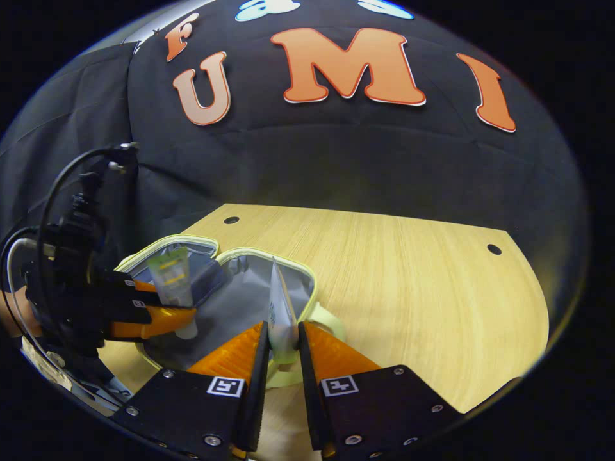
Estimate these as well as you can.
Find the wooden table. Give the pixel, then the depth in meters.
=> (x=412, y=288), 0.358 metres
What depth would a depth sensor at the camera report for the point at (x=384, y=271)?
=> About 0.412 metres.
Could you tell me how far apart the point at (x=308, y=90) and the point at (x=366, y=256) really are?
=> About 0.485 metres.
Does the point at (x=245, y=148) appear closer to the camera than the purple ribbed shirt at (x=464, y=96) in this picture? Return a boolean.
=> Not in frame.
